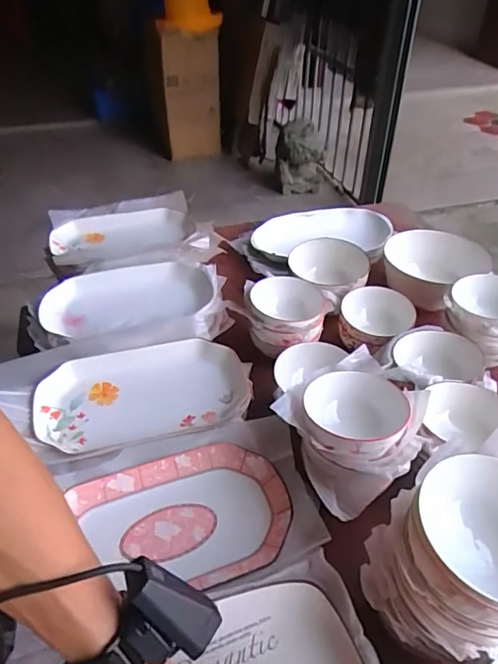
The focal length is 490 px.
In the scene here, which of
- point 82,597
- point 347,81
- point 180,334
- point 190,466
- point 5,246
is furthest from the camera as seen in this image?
point 347,81

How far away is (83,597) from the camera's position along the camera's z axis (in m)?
0.303

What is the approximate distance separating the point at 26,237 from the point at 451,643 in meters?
2.223

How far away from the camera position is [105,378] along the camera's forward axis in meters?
0.748

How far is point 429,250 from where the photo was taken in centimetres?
105.2

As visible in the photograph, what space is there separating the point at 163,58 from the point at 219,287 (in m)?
2.044

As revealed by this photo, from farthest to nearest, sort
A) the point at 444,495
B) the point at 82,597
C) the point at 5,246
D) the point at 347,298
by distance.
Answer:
the point at 5,246 → the point at 347,298 → the point at 444,495 → the point at 82,597

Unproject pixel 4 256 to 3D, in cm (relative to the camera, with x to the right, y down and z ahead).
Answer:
(-104.2, -32.2, 209.9)

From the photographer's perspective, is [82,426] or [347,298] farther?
[347,298]

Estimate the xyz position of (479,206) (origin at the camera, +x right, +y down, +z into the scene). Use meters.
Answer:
(1.148, -0.626, 2.457)

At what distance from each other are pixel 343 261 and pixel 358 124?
6.024 ft

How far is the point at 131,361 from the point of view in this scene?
763mm

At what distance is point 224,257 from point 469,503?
0.763 metres

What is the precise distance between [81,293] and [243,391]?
374mm

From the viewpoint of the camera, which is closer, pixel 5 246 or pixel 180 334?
pixel 180 334

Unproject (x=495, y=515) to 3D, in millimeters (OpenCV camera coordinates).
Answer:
(222, 165, 443)

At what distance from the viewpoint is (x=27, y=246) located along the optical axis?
7.065 feet

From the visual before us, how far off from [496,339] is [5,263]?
190.2 centimetres

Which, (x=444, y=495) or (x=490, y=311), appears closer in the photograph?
(x=444, y=495)

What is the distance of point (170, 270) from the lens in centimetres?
93.3

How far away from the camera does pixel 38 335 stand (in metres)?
0.814

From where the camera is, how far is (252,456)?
0.643m

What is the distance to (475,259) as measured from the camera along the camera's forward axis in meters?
1.016
